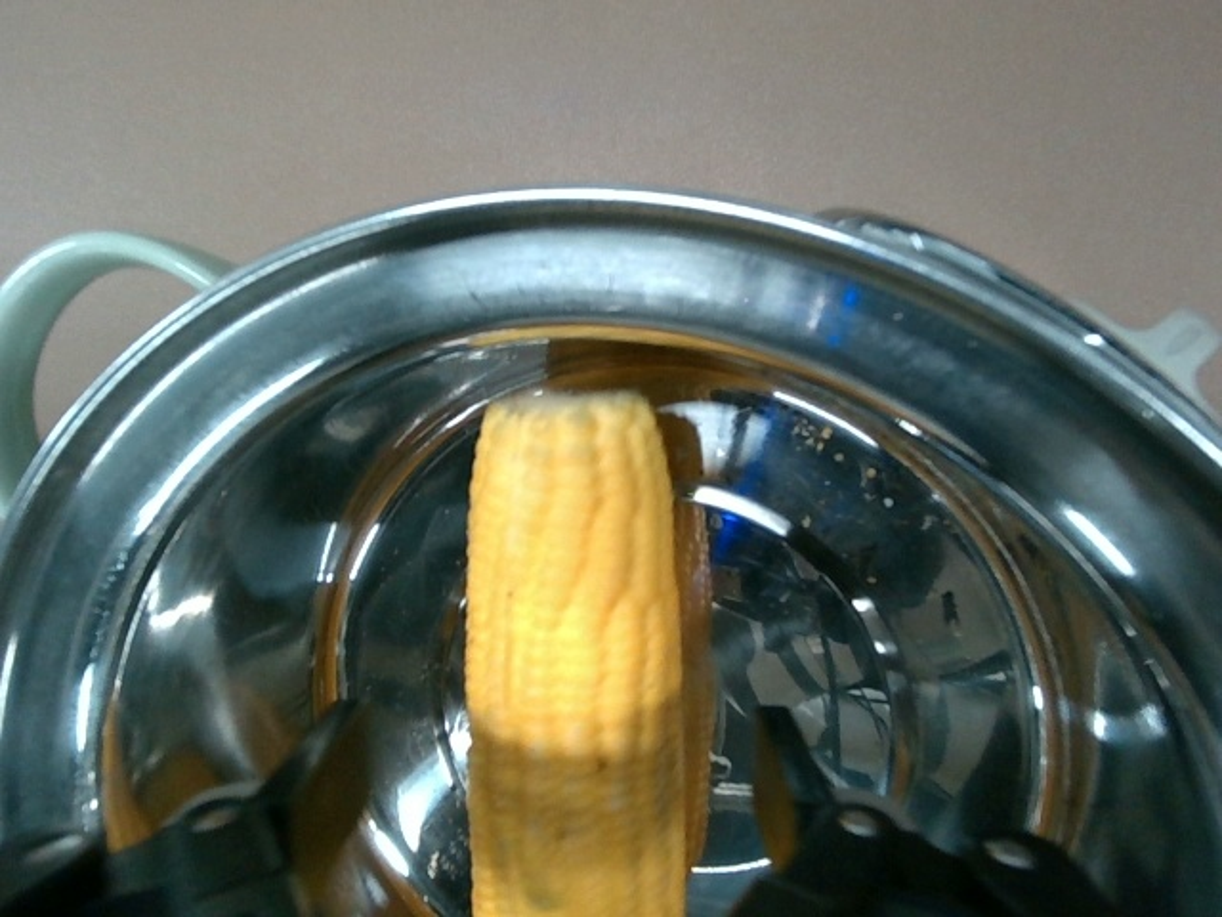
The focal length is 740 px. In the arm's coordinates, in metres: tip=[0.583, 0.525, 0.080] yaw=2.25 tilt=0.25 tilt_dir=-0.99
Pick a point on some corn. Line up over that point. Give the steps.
Corn: at (573, 853)
Spot straight below the gripper: (567, 730)
Gap right in the image: about 0.010 m
Gap up in the image: about -0.010 m
Image right, in the arm's axes = (cos(yaw), sin(yaw)) = (cos(2.25), sin(2.25)) = (-0.628, 0.778)
Image up, in the arm's axes = (-sin(yaw), cos(yaw)) = (-0.778, -0.628)
Move = gap right * image right + gap up * image up = 0.010 * (-0.628, 0.778) + (-0.010) * (-0.778, -0.628) = (0.002, 0.014) m
Target = tip + move = (0.583, 0.525) + (0.002, 0.014) = (0.585, 0.539) m
Distance to move = sqrt(0.002^2 + 0.014^2) = 0.014 m
Lined up to begin with (within 0.02 m)? 0.014 < 0.02, so yes
